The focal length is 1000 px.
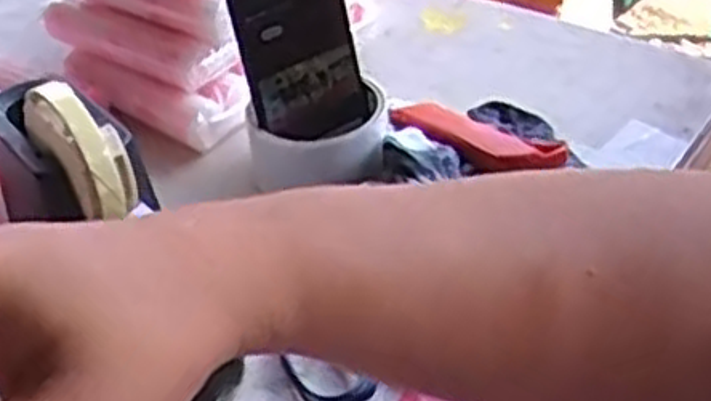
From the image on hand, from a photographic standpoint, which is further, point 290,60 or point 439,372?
point 290,60

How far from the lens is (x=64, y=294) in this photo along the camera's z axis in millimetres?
234

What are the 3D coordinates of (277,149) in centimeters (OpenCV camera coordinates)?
(-4.6, -3.0, 59.3)

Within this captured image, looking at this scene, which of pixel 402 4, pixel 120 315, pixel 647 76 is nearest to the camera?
pixel 120 315

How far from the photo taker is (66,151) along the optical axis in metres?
0.471

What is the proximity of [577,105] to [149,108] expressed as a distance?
28.7cm

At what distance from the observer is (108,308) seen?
239mm

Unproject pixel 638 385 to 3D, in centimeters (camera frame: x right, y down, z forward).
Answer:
(8.4, 5.5, 31.4)

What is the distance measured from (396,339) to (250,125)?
13.35 inches

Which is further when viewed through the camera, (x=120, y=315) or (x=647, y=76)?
(x=647, y=76)

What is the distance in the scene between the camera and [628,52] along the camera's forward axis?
2.363 feet

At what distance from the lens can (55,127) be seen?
18.63 inches

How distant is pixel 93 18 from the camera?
2.262 feet

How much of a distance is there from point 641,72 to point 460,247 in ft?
1.479

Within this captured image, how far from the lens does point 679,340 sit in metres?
0.303

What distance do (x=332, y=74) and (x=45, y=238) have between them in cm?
38.4

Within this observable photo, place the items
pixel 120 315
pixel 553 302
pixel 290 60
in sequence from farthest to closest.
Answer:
1. pixel 290 60
2. pixel 553 302
3. pixel 120 315

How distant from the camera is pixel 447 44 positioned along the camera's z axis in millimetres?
765

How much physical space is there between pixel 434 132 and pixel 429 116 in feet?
0.097

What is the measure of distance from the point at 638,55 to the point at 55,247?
1.829ft

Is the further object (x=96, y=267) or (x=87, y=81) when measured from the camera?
(x=87, y=81)

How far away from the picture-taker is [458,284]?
0.290 meters

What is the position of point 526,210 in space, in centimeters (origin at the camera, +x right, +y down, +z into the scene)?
(5.2, 0.3, 31.6)
